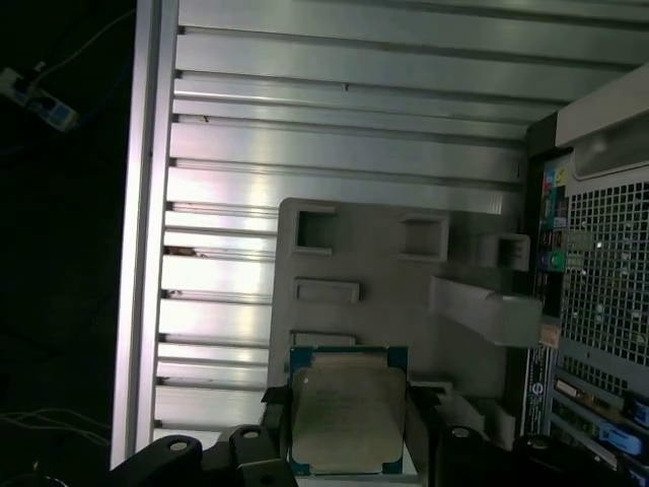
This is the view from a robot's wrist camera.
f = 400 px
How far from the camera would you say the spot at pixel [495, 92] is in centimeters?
roughly 36.6cm

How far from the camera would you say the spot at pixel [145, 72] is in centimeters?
roughly 35.2cm

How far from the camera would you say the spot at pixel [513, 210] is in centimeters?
roughly 36.7cm

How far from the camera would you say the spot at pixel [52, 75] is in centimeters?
roughly 113.4cm

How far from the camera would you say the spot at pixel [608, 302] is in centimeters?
roughly 26.9cm

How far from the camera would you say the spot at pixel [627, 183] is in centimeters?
roughly 25.6cm

